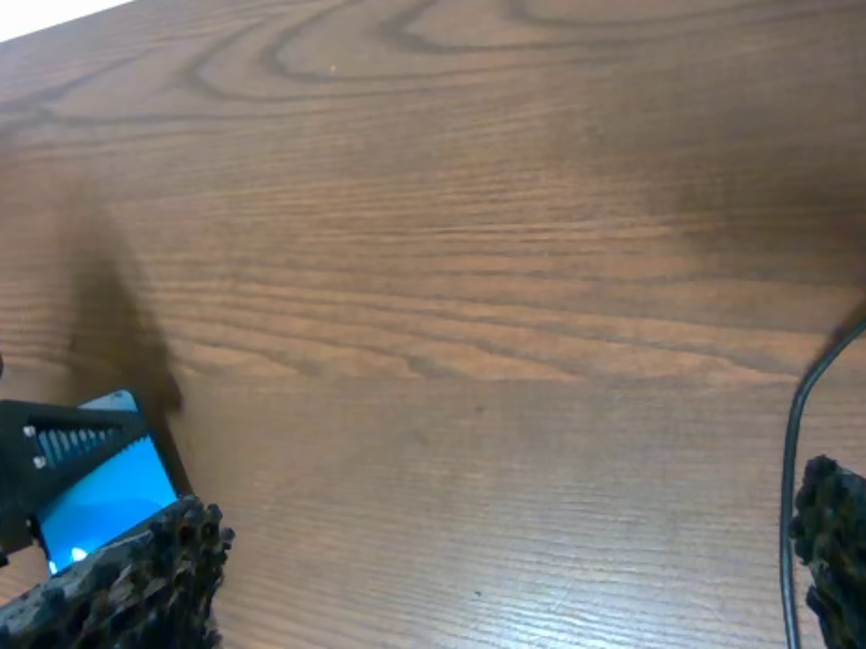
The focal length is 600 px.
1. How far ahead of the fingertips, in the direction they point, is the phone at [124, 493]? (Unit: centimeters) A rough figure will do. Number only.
22
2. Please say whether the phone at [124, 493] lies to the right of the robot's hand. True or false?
False.
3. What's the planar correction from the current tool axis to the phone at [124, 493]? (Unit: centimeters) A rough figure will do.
23 to the left / 19 down
